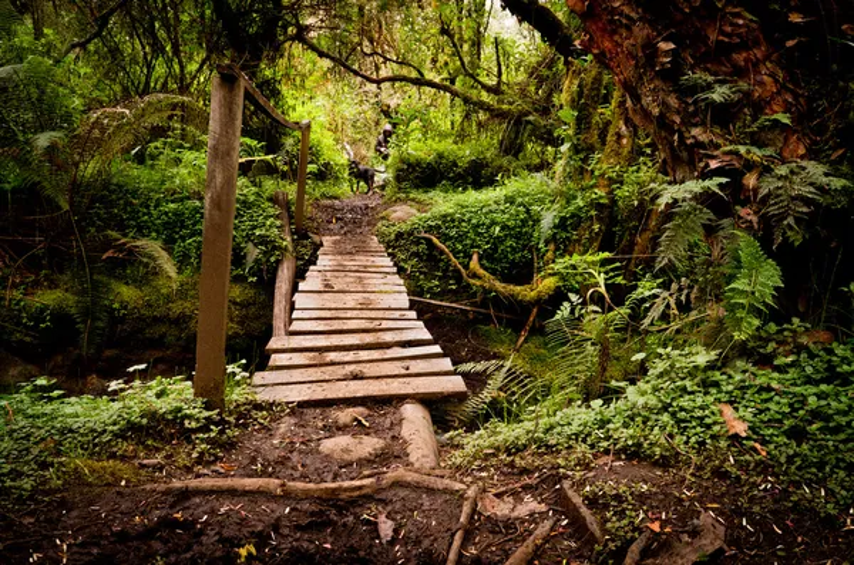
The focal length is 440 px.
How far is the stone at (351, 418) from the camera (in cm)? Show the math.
Edges: (334, 415), (367, 416)
Real span ~ 25.0 cm
Span in the image = sqrt((367 - 334)**2 + (416 - 415)**2) = 33 px
Depth = focal length * real span / span in the image = 440 * 25.0 / 33 = 333.3 cm
